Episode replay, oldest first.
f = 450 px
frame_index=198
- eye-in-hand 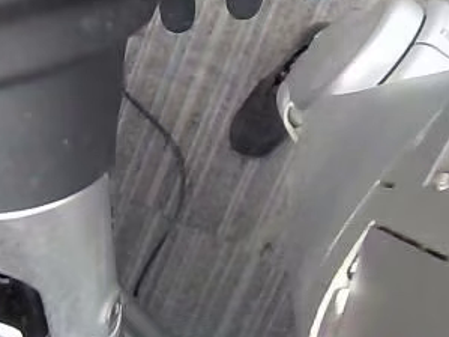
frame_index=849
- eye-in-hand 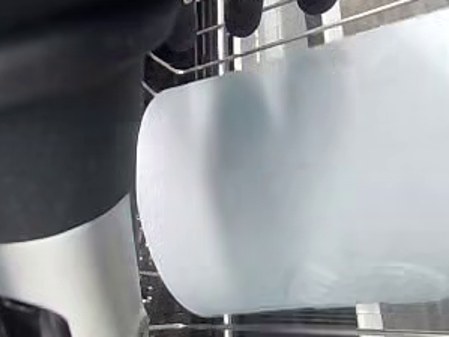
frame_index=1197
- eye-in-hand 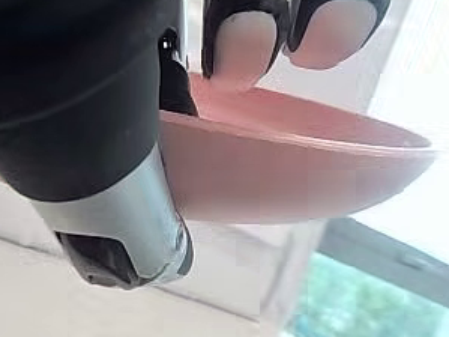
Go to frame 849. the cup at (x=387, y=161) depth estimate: 4.8 in
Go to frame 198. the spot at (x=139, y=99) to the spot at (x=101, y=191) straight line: 22.3 in
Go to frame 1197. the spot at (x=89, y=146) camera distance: 2.6 in
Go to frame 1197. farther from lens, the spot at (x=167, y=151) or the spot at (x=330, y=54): The spot at (x=330, y=54)
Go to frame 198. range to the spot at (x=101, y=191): 2.3 in
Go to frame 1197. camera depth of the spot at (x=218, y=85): 6.3 in
